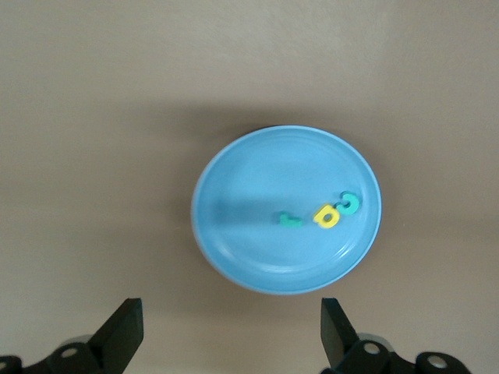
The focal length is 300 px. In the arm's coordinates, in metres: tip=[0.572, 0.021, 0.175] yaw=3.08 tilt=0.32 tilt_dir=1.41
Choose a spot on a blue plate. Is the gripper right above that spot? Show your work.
Blue plate: at (260, 194)
Spot straight below the gripper: (246, 183)
Gap right in the picture ≈ 0.015 m
Gap up in the picture ≈ -0.012 m
Picture right, in the arm's axes = (cos(yaw), sin(yaw)) = (cos(3.08), sin(3.08)) = (-0.998, 0.062)
Picture up, in the arm's axes = (-sin(yaw), cos(yaw)) = (-0.062, -0.998)
Move = gap right × picture right + gap up × picture up = 0.015 × (-0.998, 0.062) + (-0.012) × (-0.062, -0.998) = (-0.014, 0.013) m
New position = tip + move = (0.572, 0.021) + (-0.014, 0.013) = (0.558, 0.034) m
Length of the move = √((-0.014)² + 0.013²) = 0.019 m
Lined up (within 0.02 m)? 0.019 < 0.02, so yes
